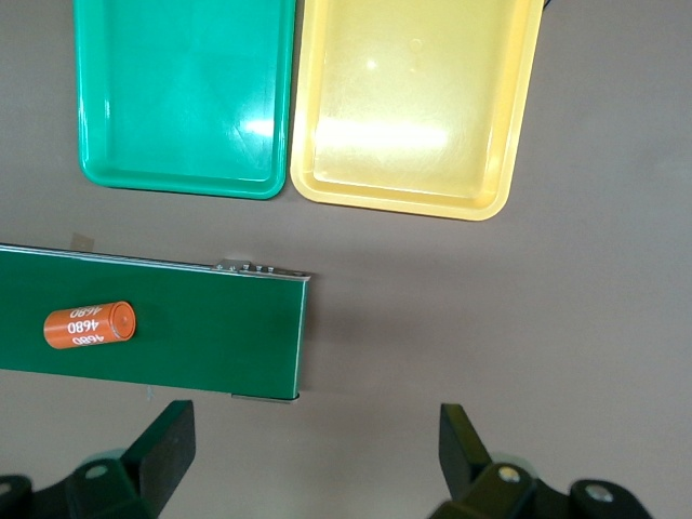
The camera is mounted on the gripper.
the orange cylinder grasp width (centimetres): 4.4
